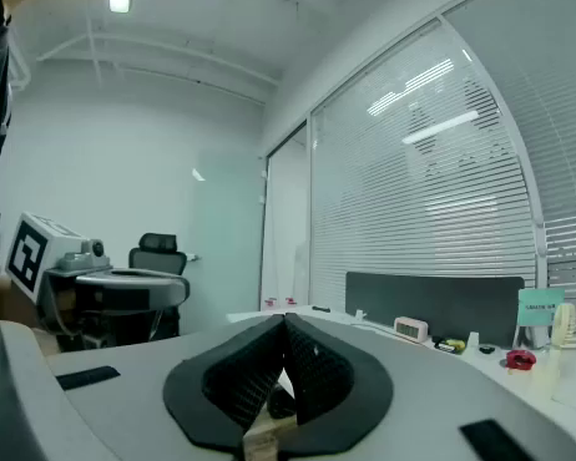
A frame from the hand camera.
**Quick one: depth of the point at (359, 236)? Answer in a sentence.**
The range from the camera to the point at (359, 236) is 1036 mm.

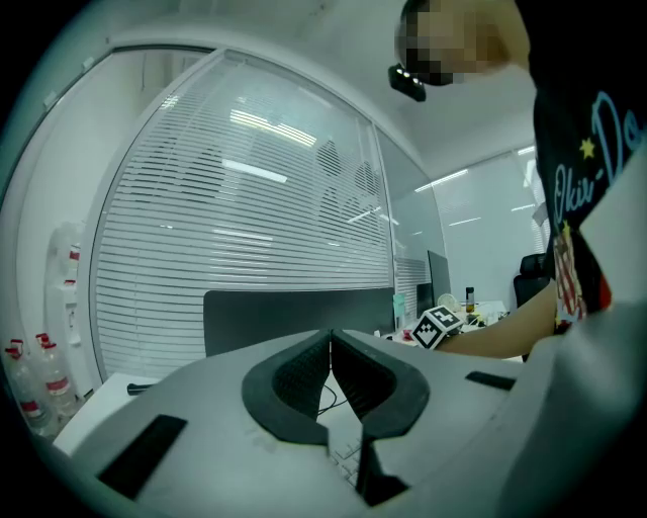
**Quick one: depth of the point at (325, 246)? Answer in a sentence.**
The range from the camera to the point at (325, 246) is 613 mm.

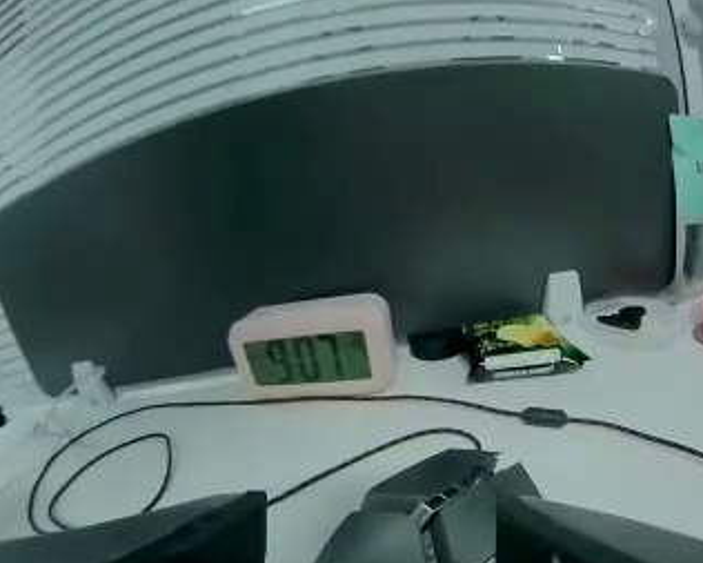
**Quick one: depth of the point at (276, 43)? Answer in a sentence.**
The range from the camera to the point at (276, 43) is 310 mm.

